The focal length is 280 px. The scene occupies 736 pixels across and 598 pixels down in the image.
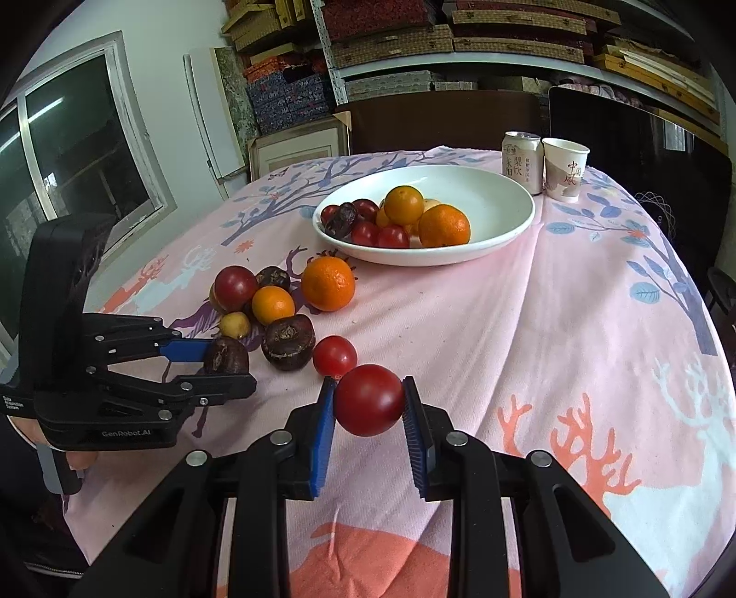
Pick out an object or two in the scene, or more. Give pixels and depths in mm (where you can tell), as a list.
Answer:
- round red tomato (369, 400): 103 mm
- shelves (506, 59)

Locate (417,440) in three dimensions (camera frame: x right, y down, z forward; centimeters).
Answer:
(1.4, 3.8, 7.9)

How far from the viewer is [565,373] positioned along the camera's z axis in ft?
0.486

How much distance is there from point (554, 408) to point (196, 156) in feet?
5.414

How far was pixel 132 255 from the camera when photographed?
958 mm

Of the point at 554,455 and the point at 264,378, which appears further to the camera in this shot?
the point at 264,378

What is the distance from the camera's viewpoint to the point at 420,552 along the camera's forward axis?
9.9 cm

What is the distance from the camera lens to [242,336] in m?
0.229

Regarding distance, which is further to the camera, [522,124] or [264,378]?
[522,124]

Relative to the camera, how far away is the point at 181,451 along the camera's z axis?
0.514ft

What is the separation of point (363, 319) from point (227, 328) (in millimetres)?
117

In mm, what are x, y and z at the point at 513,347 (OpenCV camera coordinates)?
(97, 23, 174)

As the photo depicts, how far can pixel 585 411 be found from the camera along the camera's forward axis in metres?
0.128

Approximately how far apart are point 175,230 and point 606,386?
1585mm

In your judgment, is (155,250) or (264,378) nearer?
(264,378)

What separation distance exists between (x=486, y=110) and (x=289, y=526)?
1.250m

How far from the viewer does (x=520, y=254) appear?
24.4cm

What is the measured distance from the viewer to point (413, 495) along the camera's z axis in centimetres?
12.3
